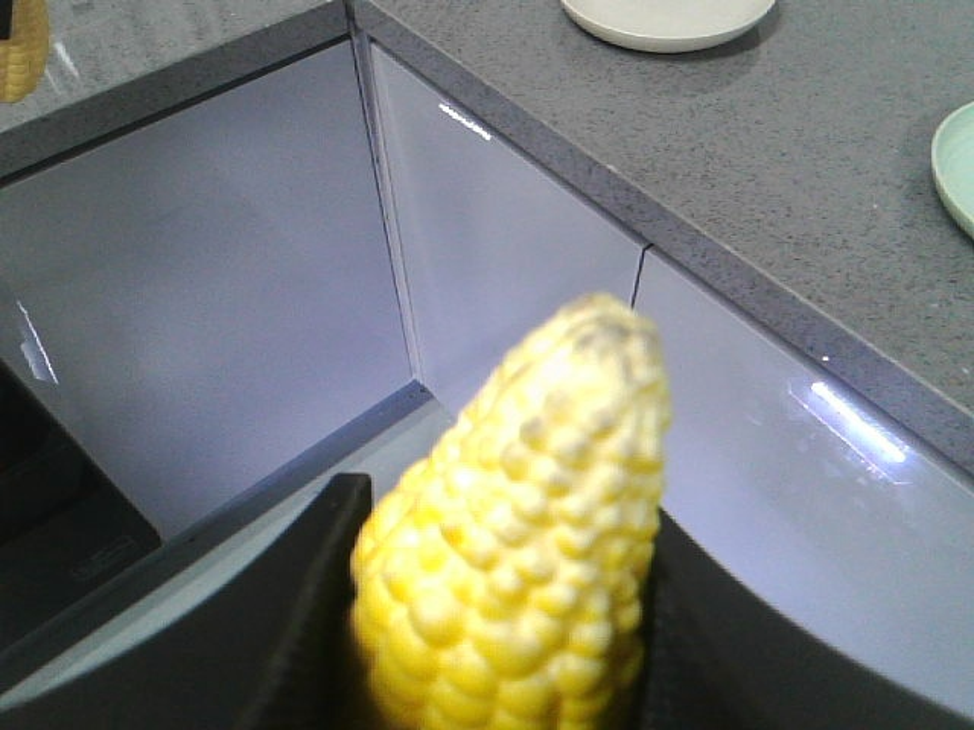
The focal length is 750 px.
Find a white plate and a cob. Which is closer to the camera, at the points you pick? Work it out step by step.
White plate: pixel (661, 26), depth: about 68.1 cm
Cob: pixel (502, 558), depth: about 8.1 cm
Compare the depths: 8.1 < 68.1
Closer: cob
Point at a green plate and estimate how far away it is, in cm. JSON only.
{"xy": [951, 151], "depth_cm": 55.5}
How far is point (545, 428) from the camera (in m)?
0.08
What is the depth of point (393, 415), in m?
1.47
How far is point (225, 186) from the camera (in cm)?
82.0
